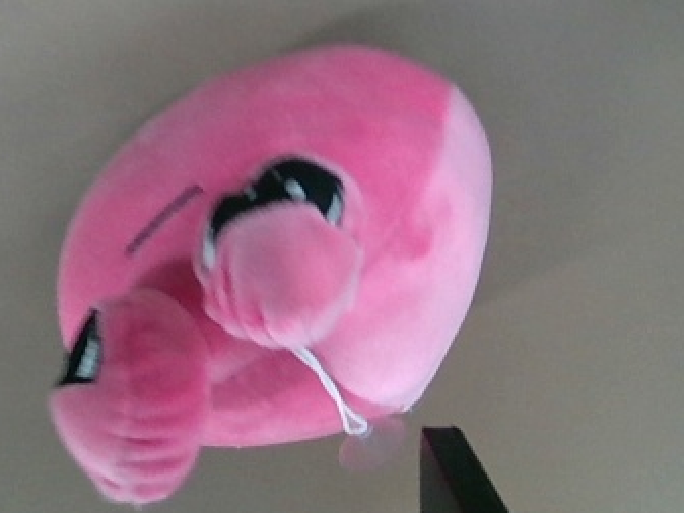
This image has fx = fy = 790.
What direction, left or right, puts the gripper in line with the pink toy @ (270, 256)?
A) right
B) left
A
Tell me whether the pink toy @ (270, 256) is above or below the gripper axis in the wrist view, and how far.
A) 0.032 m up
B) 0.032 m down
A
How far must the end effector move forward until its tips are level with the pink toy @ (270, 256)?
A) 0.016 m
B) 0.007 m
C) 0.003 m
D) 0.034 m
D
